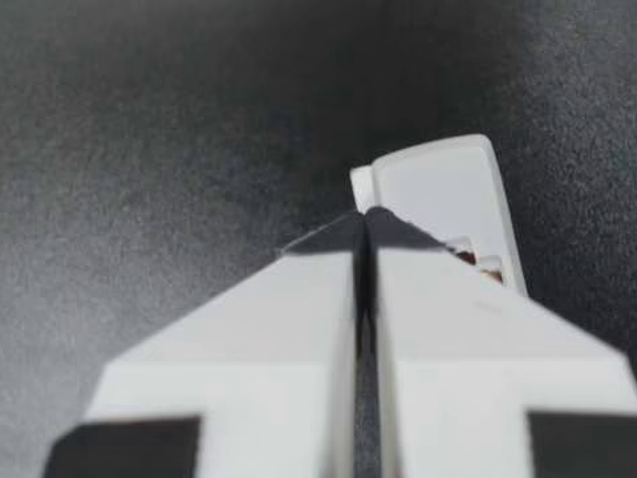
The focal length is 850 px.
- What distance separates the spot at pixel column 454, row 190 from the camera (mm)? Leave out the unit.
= 298
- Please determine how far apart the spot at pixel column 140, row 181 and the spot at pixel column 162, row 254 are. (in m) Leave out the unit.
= 0.04
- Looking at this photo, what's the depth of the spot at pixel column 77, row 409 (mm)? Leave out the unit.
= 326
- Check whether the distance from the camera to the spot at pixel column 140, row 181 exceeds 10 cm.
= yep
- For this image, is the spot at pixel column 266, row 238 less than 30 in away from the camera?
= yep
